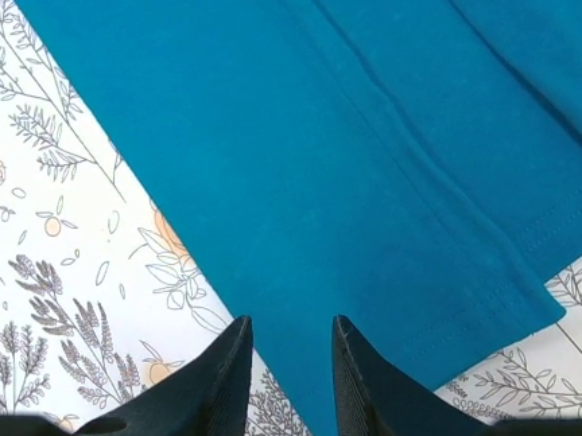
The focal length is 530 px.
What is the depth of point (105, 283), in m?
0.25
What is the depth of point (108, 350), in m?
0.25
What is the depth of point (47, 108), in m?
0.25
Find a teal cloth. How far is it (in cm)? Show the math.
Location: (346, 156)
Edge pixels: (155, 201), (448, 0)
Apparent size = √((448 - 155)² + (201 - 0)²) = 355 px
True size ≈ 14.7 cm
Depth = focal length × true size / apparent size = 530 × 14.7 / 355 = 21.9 cm
